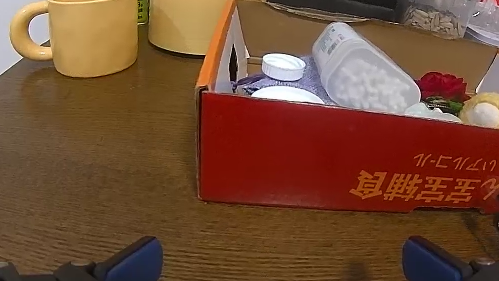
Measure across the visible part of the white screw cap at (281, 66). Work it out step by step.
True size: about 3.0 cm
Endpoints: (261, 63), (304, 71)
Apparent size = sqrt((304 - 261)^2 + (71 - 63)^2) = 44 px
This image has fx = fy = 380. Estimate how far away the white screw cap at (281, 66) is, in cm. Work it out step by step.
Depth = focal length * true size / apparent size = 380 * 3.0 / 44 = 25.9 cm
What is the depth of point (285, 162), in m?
0.199
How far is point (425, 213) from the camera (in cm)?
23.2
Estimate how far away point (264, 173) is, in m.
0.203
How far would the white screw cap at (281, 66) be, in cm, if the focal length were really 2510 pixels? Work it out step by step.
Depth = focal length * true size / apparent size = 2510 * 3.0 / 44 = 171.1 cm
